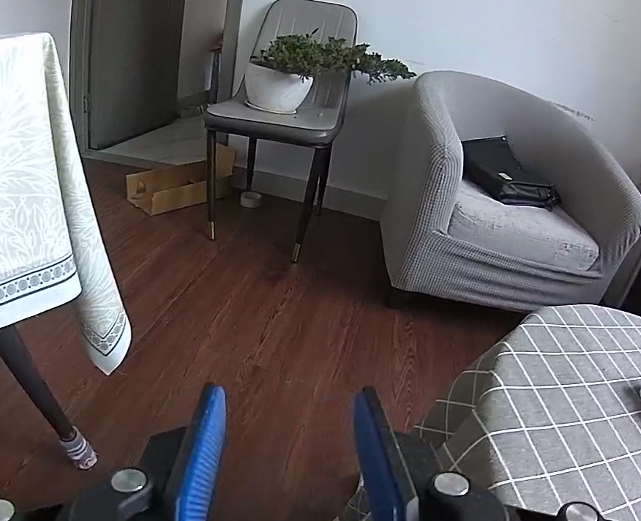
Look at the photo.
<question>camera to the surface at [576, 443] distance pls
(in cm) Leave out the unit.</question>
<answer>27.8</answer>
<question>Tell me the distance between the camera and the surface at [525, 332]. (in cm) Leave out the unit.</question>
<answer>39.1</answer>
<question>Tell me the distance between the camera and the surface at [195, 208]. (in cm) Leave out the unit.</question>
<answer>167.5</answer>
<question>Is the surface at [546, 260] at less than 40 cm from the camera?</question>
<answer>no</answer>
<question>How much distance separates the camera from the surface at [510, 256]? (in cm) Leave out the unit.</question>
<answer>111.0</answer>
<question>Which is the closer of the two, the surface at [484, 331] or the surface at [337, 420]?</question>
<answer>surface at [337, 420]</answer>
<question>how far between the surface at [484, 331] and the surface at [525, 332]
(in cm) Leave out the unit.</question>
<answer>95.3</answer>
<question>How far apart, point to point, are the surface at [510, 256] and the surface at [195, 208]? (in cm) Leave out the unit.</question>
<answer>114.3</answer>
